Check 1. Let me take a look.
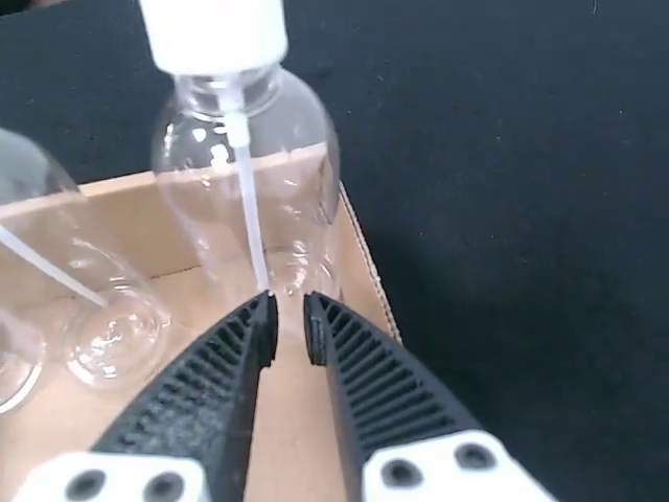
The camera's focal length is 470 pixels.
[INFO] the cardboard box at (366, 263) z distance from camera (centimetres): 12.6
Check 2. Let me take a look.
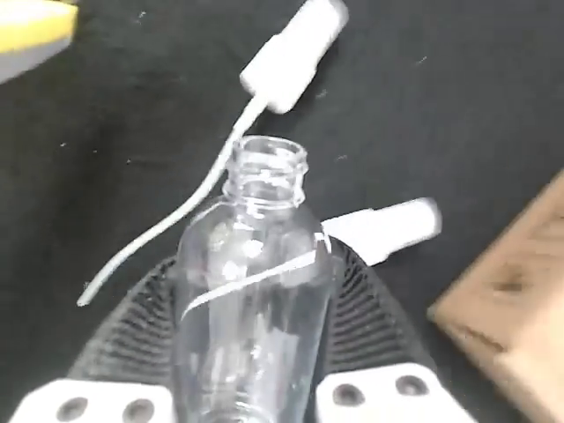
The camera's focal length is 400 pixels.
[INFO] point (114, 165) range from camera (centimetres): 16.2
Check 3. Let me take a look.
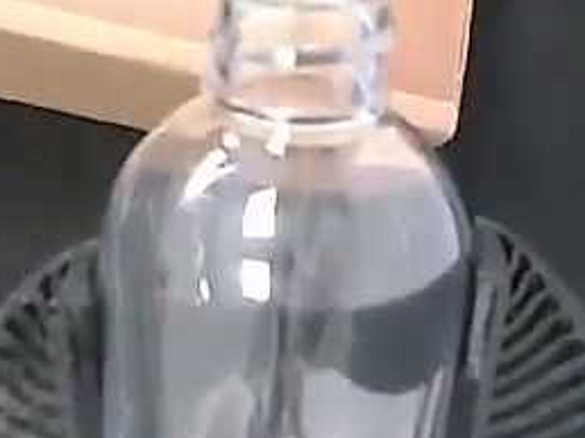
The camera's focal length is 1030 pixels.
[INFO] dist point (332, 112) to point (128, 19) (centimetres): 14.3
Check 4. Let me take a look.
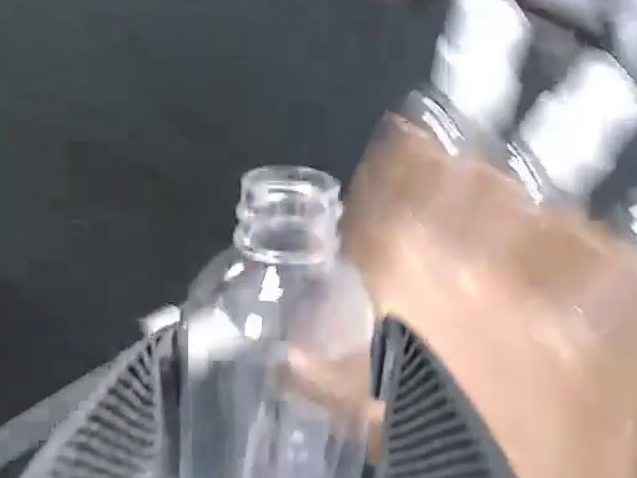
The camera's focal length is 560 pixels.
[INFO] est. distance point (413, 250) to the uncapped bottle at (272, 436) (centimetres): 22.4
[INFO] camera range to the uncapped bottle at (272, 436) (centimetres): 11.5
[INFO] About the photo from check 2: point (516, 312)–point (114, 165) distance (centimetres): 15.9
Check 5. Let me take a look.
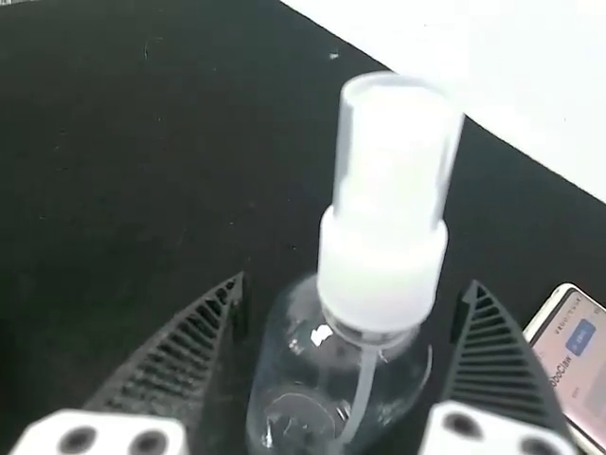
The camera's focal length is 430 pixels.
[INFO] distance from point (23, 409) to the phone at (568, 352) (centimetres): 22.5
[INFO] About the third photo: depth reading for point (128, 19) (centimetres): 24.3
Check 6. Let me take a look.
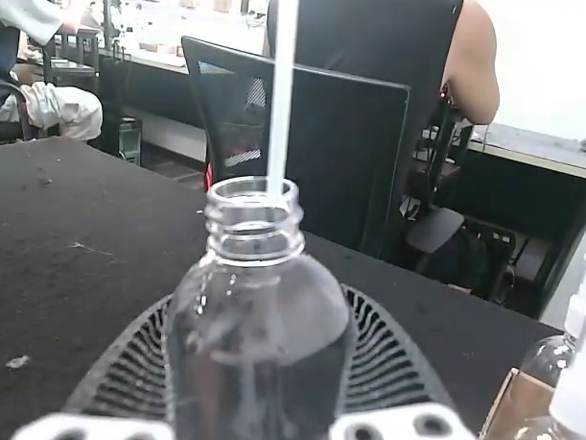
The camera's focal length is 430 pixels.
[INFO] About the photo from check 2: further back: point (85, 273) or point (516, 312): point (85, 273)
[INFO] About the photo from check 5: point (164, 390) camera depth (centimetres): 8.7
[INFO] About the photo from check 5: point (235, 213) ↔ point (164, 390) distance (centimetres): 14.6
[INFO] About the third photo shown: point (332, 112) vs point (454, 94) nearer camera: point (332, 112)
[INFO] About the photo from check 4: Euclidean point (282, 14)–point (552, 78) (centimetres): 19.9
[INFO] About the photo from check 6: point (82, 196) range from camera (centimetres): 48.0
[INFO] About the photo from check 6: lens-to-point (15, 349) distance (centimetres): 27.2
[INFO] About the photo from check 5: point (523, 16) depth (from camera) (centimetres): 29.6
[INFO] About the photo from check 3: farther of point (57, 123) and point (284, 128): point (57, 123)
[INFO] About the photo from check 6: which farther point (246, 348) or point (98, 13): point (98, 13)
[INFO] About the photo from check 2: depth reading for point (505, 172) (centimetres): 17.0
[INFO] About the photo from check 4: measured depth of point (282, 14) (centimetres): 39.7
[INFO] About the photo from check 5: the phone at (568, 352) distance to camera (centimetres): 19.5
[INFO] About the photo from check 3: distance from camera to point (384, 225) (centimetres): 11.2
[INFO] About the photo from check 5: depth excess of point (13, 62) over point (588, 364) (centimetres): 9.1
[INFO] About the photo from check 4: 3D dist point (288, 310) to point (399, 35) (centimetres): 34.4
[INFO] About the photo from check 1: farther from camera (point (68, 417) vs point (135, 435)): point (68, 417)
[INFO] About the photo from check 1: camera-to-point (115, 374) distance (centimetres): 15.8
